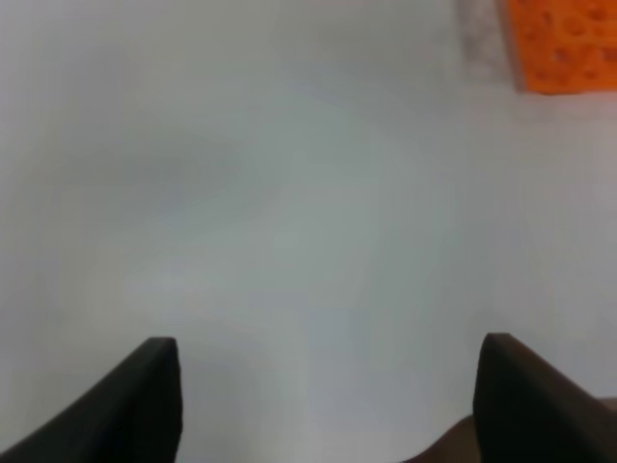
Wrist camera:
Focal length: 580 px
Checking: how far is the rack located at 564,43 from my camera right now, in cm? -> 38.5 centimeters.
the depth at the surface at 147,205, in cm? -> 37.4 centimeters.
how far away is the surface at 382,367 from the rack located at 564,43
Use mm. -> 240 millimeters.
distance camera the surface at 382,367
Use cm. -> 34.3 centimeters.
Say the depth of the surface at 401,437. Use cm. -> 33.0 centimeters.
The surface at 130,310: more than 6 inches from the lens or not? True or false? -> True.
